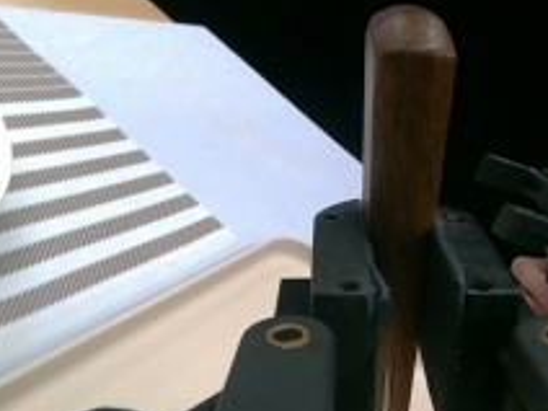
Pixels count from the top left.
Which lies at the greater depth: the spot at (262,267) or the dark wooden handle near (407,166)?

The spot at (262,267).

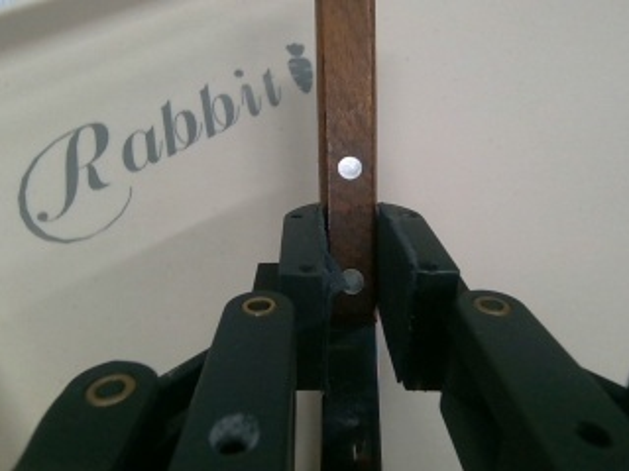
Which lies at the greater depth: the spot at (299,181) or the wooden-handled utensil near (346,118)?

The spot at (299,181).

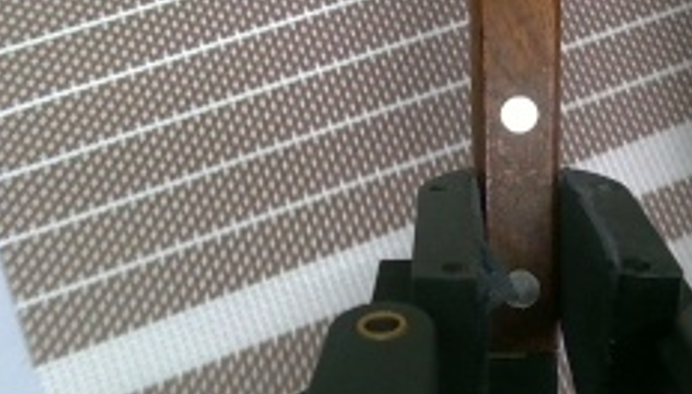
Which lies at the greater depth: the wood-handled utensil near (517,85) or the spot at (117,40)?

The spot at (117,40).

